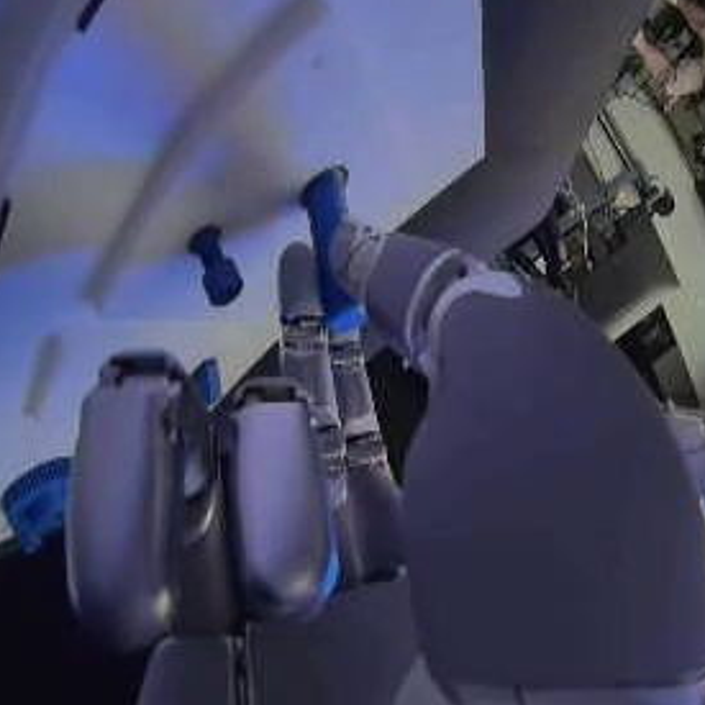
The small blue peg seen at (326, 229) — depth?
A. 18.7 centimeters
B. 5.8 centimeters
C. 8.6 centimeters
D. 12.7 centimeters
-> D
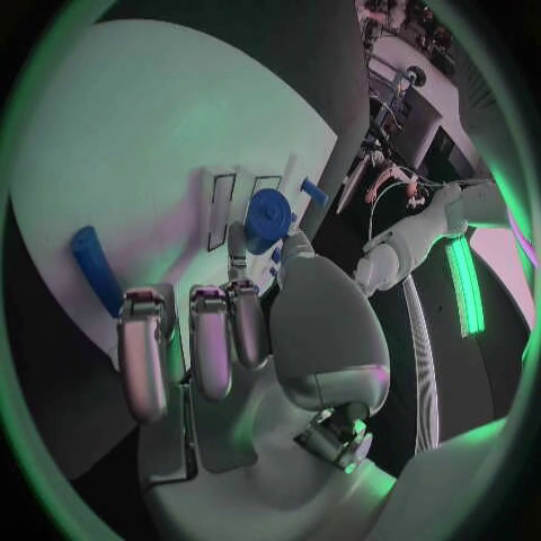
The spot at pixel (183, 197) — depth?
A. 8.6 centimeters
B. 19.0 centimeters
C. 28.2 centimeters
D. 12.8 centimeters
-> A
